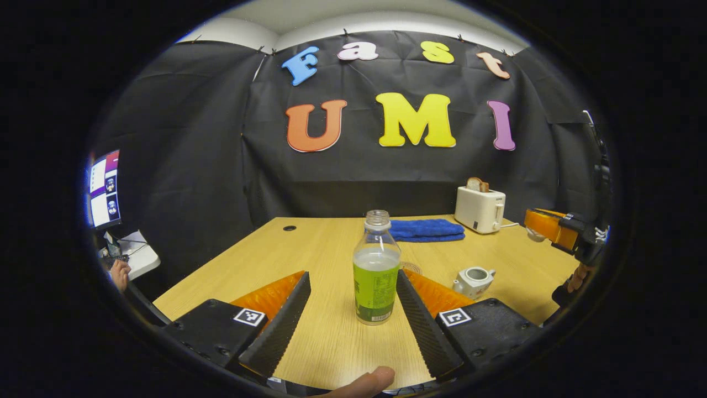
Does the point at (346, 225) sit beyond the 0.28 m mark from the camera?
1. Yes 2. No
1. Yes
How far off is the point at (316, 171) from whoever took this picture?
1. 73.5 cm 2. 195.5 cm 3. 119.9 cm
1. 73.5 cm
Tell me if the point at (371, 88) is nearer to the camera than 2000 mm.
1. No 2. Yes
2. Yes
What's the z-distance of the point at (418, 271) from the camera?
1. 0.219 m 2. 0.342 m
2. 0.342 m
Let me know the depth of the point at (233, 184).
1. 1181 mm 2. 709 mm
2. 709 mm
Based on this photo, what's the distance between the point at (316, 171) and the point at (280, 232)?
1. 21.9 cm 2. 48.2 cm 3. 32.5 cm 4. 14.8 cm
3. 32.5 cm
